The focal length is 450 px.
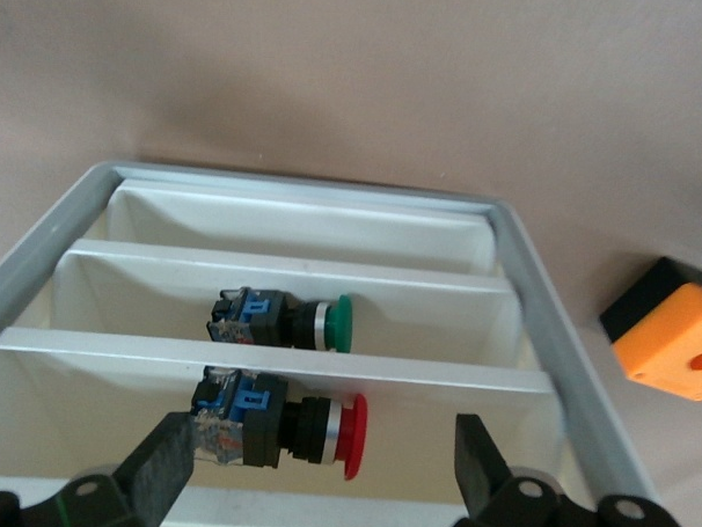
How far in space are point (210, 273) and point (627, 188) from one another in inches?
11.10

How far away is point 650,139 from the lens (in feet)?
0.94

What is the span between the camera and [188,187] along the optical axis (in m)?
0.30

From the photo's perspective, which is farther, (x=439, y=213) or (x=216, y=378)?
(x=439, y=213)

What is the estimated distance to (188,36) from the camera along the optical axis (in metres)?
0.26

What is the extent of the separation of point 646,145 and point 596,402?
0.620 ft

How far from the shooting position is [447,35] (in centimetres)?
25.5

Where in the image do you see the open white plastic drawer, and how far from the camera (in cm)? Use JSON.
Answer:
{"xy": [326, 235], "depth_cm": 31.4}

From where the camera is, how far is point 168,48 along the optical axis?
0.27 meters

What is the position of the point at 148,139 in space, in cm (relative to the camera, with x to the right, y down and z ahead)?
(-13.7, -8.4, 30.4)

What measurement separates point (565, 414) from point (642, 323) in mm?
189

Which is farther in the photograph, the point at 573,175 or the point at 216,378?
the point at 573,175

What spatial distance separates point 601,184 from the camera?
30.7cm

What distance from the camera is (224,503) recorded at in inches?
6.17

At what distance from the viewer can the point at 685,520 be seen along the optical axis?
2.002ft

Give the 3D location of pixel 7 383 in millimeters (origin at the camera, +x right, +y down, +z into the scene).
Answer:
(-148, 52, 192)

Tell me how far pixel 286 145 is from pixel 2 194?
224 millimetres

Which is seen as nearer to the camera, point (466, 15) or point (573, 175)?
point (466, 15)
